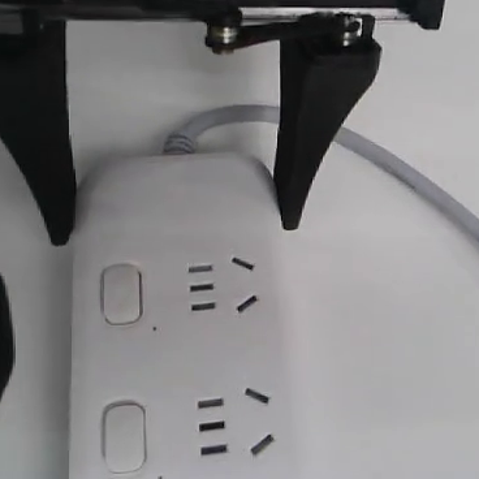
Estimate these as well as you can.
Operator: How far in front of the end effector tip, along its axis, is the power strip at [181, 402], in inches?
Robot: Around 2.4 inches
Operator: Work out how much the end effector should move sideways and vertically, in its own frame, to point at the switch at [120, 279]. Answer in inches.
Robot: Left: 1.9 inches; down: 1.3 inches
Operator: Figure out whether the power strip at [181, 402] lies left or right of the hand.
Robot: Left
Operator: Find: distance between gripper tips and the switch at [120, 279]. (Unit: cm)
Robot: Around 10.5 centimeters
